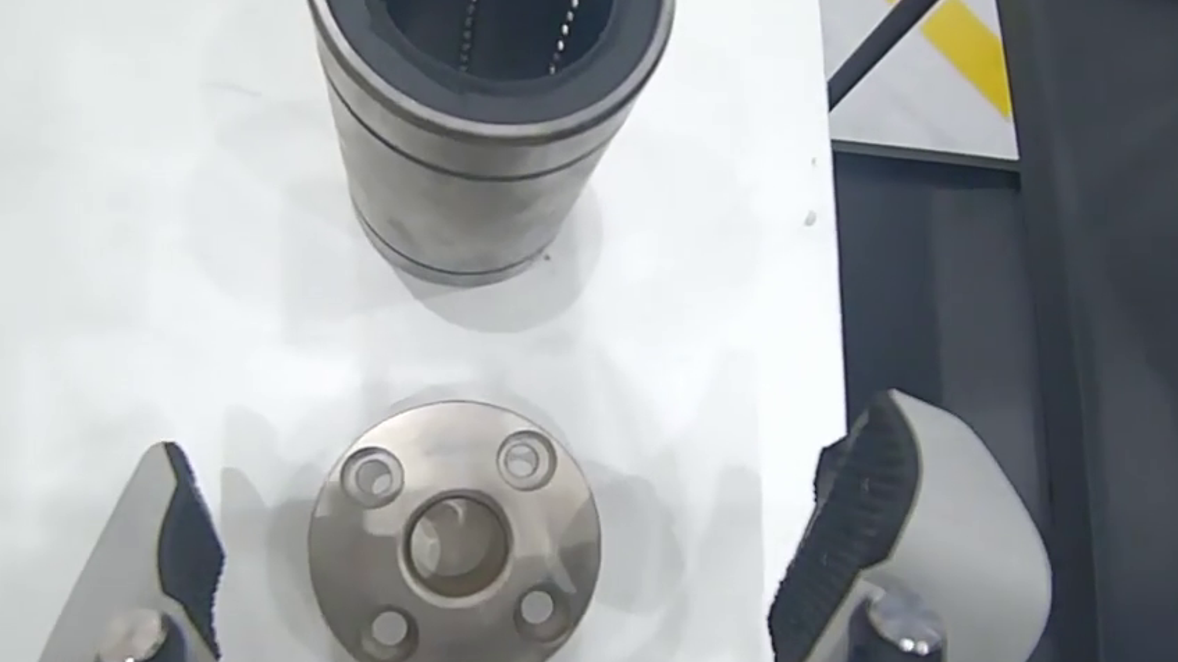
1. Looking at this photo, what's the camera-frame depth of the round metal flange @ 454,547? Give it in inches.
5 inches
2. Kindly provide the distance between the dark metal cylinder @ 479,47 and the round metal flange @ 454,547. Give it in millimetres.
98 millimetres
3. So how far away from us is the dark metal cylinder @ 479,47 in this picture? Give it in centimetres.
13 centimetres
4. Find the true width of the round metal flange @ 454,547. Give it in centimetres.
5 centimetres
